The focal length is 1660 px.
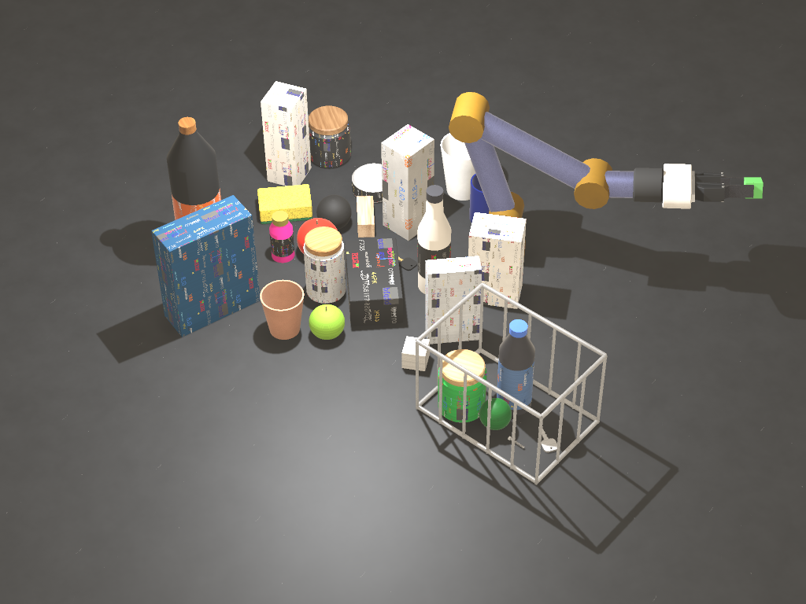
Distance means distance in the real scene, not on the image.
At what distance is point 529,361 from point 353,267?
1.398ft

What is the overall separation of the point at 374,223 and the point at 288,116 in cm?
25.9

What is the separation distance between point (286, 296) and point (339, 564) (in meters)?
0.560

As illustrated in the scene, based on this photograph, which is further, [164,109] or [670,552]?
[164,109]

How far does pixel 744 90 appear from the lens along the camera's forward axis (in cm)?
345.9

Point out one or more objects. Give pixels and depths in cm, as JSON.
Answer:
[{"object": "block", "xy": [365, 216], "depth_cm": 314.1}, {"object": "bottle", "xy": [281, 237], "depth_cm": 305.6}]

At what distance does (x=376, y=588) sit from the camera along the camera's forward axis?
2.583 metres

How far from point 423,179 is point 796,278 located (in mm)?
715

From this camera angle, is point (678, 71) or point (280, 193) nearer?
point (280, 193)

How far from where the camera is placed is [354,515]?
2684mm

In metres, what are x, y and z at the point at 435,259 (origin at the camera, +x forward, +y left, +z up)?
(2.851, -0.056, 0.072)

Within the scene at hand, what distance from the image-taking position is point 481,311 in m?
2.860

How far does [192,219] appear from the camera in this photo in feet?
9.425

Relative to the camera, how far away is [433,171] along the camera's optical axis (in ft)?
10.124

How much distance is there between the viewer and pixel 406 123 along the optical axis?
11.123ft

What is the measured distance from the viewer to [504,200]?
117.97 inches

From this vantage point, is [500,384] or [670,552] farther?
[500,384]

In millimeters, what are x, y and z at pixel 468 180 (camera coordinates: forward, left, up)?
(3178, -126, 233)
